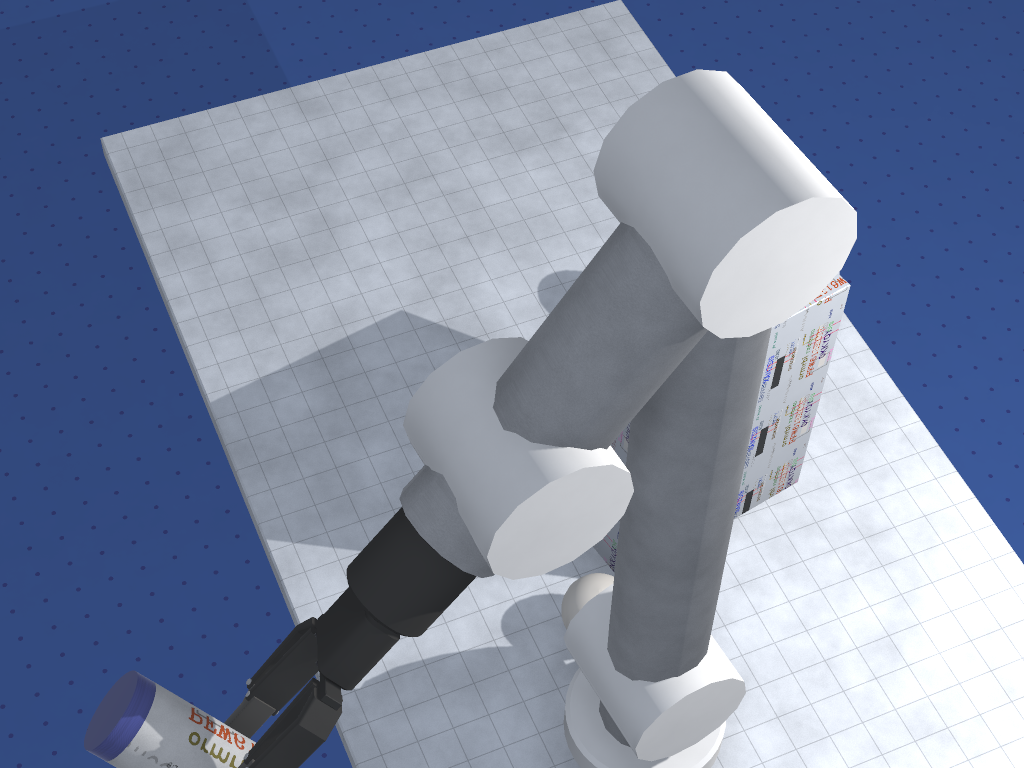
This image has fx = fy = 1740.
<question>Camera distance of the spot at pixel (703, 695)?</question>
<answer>4.6 ft</answer>
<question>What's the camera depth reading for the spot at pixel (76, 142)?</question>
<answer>9.8 ft</answer>
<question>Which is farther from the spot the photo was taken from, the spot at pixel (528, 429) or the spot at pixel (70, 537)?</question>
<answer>the spot at pixel (70, 537)</answer>
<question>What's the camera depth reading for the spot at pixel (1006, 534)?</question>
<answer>8.4 ft</answer>
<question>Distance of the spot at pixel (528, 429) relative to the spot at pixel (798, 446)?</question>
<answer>2.1 ft</answer>
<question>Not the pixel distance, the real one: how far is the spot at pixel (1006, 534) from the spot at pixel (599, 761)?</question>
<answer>4.1 ft</answer>
